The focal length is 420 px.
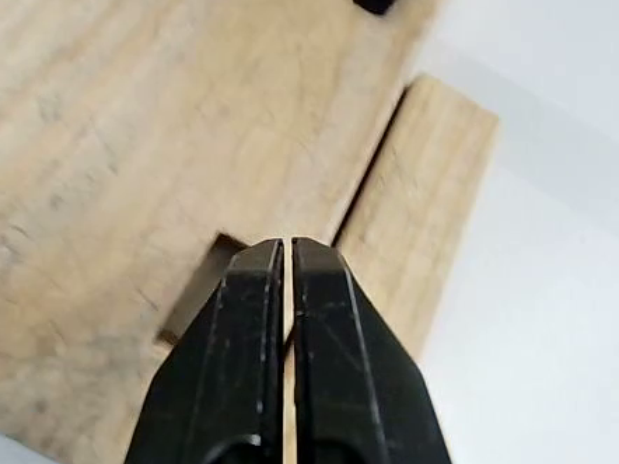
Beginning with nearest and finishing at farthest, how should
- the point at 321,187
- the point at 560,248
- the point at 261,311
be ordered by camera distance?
the point at 261,311 < the point at 321,187 < the point at 560,248

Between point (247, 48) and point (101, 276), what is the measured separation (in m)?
0.087

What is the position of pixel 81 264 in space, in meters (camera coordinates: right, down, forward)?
(-0.060, 0.008, 0.110)

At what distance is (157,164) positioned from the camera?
12.3cm

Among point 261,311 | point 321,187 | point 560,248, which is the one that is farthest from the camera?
point 560,248

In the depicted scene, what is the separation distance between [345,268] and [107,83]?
0.099m

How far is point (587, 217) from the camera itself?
0.175 metres

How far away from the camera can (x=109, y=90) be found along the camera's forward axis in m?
0.127

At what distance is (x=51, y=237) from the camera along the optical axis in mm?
111

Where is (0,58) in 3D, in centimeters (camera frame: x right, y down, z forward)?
(-9.4, -5.3, 12.5)

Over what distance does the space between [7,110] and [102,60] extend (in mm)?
31

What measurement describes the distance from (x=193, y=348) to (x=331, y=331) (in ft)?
0.067

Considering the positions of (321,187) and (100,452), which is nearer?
(100,452)

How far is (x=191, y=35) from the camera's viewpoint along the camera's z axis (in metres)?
0.140

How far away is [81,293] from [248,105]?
0.074m

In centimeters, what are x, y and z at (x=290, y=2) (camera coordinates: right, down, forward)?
(-0.7, -8.2, 15.0)

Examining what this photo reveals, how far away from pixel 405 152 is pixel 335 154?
0.026 metres

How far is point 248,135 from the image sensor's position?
0.132m

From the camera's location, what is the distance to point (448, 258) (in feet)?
0.453

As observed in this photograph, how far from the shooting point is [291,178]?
131 mm

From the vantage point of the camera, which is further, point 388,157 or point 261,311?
point 388,157

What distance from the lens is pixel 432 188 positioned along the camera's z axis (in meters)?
0.143
